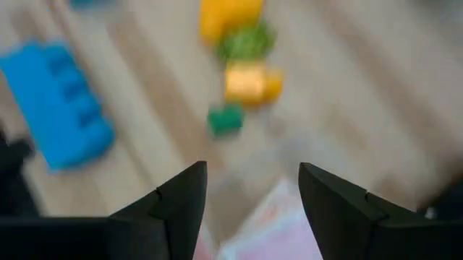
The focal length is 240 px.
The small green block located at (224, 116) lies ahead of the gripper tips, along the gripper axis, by 11.5 cm.
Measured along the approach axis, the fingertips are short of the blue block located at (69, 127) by 10.5 cm.
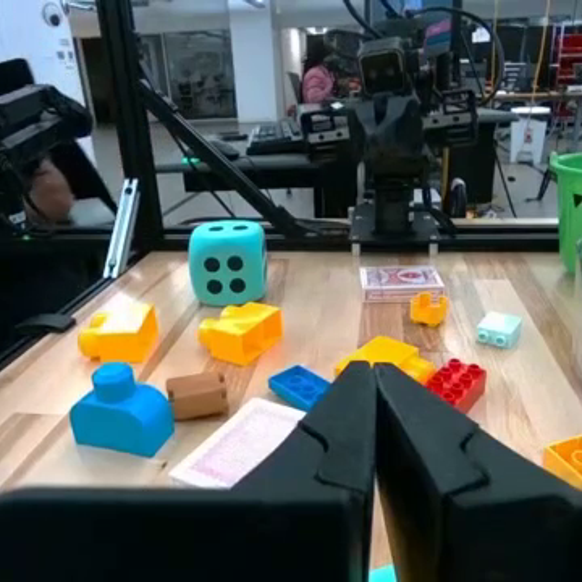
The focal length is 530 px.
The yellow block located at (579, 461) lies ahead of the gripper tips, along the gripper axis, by 16.4 cm.
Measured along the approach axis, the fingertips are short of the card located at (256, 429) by 20.4 cm.
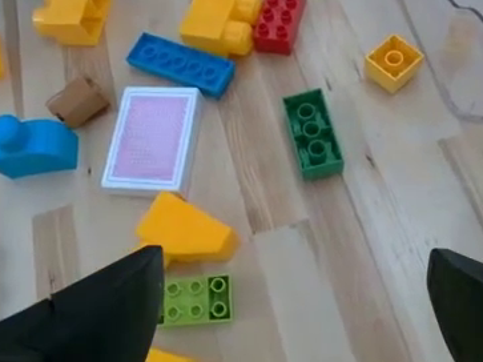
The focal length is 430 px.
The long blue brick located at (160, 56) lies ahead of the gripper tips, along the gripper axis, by 30.6 cm.
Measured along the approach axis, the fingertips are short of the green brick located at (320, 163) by 21.6 cm.
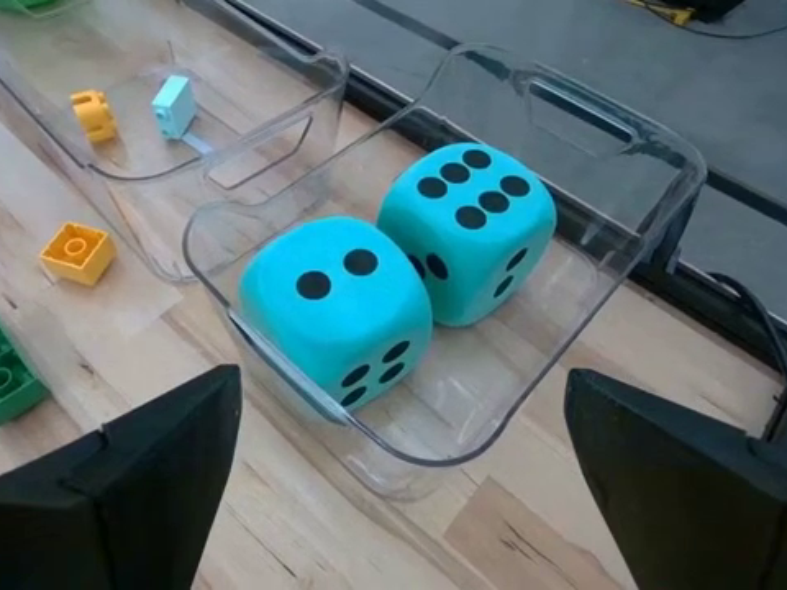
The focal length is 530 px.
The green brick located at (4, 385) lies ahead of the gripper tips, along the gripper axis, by 16.1 cm.
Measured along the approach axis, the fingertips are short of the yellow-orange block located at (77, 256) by 23.8 cm.
